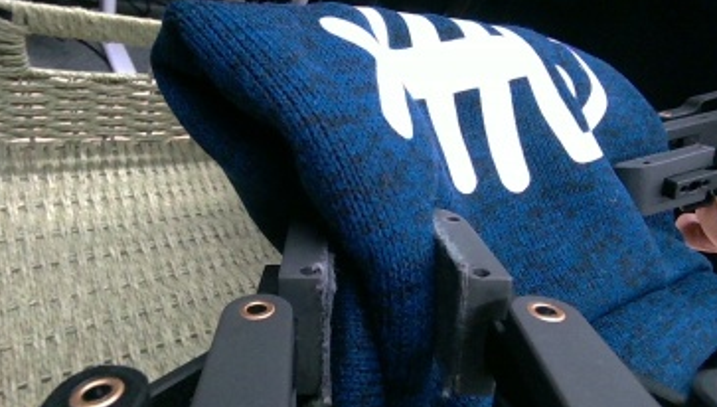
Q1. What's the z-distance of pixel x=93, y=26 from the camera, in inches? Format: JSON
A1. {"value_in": 11.2}

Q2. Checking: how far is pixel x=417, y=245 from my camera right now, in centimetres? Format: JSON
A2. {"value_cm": 8.9}

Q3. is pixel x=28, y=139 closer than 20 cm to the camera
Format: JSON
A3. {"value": false}

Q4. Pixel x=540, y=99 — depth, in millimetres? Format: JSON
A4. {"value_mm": 171}

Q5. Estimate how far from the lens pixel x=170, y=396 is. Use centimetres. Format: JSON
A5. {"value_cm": 6.3}

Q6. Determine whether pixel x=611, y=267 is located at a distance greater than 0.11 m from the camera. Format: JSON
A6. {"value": true}

